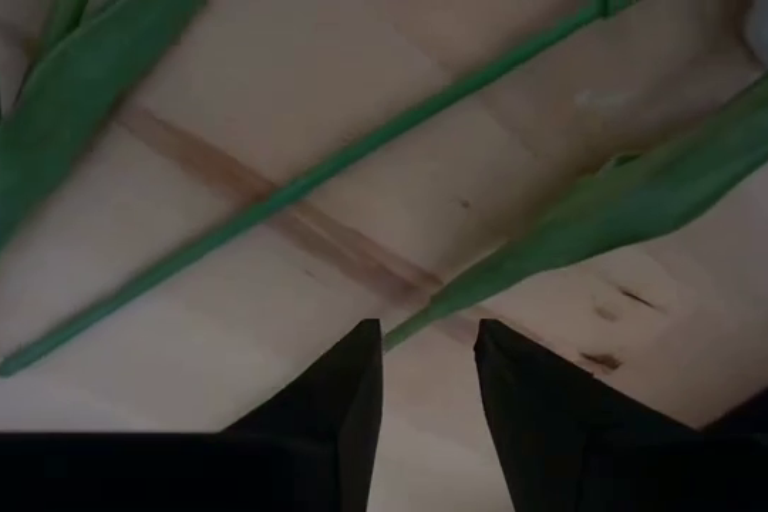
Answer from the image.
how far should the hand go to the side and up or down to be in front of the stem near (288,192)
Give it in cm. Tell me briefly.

Needs 3.4 cm left and 3.3 cm up to point at the stem near (288,192).

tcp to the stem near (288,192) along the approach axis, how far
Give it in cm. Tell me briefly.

Something like 0.7 cm.

